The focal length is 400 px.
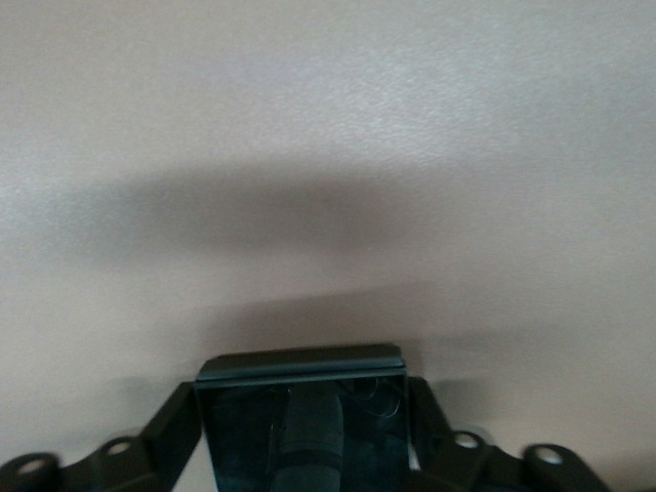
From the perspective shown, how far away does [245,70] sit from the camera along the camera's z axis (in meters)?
0.12

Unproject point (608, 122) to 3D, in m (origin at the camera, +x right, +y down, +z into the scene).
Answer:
(0.087, -0.039, 0.123)

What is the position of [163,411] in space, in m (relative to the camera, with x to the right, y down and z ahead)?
(-0.054, 0.053, 0.128)

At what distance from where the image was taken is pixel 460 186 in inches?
5.08

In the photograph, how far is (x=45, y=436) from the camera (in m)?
0.15

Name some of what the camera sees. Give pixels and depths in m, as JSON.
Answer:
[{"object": "black glossy phone", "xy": [297, 368], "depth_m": 0.131}]

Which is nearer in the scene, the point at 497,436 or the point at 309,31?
the point at 309,31

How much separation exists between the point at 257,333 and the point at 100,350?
59 mm

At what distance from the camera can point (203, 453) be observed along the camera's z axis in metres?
0.15

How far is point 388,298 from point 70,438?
13.6 centimetres

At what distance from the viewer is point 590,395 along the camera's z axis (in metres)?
0.14

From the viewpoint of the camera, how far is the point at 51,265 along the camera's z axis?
0.457 feet

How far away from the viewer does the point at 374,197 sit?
5.14 inches

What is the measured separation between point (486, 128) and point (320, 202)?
2.28 inches

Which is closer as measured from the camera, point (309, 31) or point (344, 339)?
point (309, 31)

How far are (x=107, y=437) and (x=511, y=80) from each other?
193 mm

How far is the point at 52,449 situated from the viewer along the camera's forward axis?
15.5 cm
